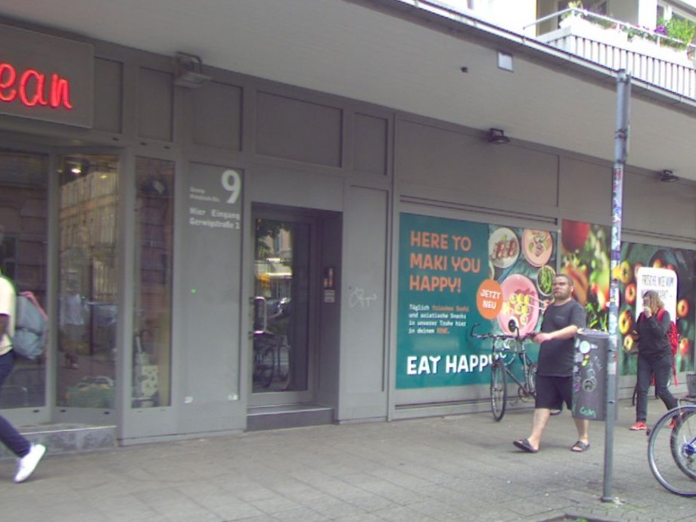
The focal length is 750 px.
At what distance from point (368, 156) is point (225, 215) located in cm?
186

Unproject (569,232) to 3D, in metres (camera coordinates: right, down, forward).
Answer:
(3.03, -0.37, 10.19)

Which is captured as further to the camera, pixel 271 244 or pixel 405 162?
pixel 271 244

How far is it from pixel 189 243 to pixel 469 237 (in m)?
3.57

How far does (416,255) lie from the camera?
28.3 feet

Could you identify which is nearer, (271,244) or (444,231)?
(444,231)

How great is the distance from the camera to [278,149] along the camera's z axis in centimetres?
768

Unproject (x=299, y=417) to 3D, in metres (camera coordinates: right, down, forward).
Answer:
(-0.50, 1.57, 7.73)

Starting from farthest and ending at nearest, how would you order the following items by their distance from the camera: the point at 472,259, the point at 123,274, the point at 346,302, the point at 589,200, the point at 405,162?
1. the point at 589,200
2. the point at 472,259
3. the point at 405,162
4. the point at 346,302
5. the point at 123,274

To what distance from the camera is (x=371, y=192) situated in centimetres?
831

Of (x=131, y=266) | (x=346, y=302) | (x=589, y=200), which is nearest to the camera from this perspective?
(x=131, y=266)

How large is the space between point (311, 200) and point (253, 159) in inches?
29.1

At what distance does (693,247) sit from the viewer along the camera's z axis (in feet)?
39.5

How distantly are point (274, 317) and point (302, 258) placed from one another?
0.97 meters

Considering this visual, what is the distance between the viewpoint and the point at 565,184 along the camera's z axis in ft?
33.3

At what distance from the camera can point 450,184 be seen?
896 cm

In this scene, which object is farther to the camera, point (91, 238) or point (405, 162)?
point (405, 162)

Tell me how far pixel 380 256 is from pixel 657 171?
551 cm

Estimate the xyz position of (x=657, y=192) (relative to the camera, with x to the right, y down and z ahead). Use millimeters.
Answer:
(4747, -1009, 11414)

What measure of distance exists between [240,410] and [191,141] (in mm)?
2492

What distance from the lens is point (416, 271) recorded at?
340 inches

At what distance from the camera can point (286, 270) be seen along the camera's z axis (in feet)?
30.7

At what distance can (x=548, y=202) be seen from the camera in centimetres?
996
